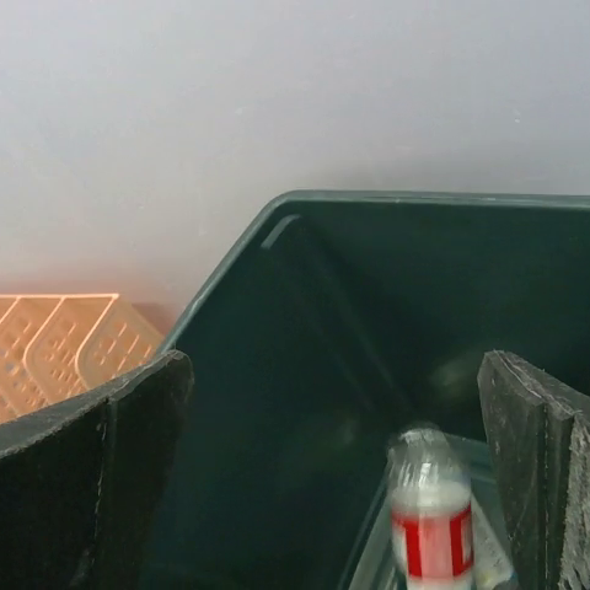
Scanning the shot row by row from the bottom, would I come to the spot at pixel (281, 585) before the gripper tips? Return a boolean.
true
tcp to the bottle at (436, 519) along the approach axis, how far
5.4 cm
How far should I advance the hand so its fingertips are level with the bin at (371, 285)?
21.4 cm
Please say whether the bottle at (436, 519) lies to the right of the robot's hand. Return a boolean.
true
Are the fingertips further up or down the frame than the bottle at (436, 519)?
up
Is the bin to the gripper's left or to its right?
right
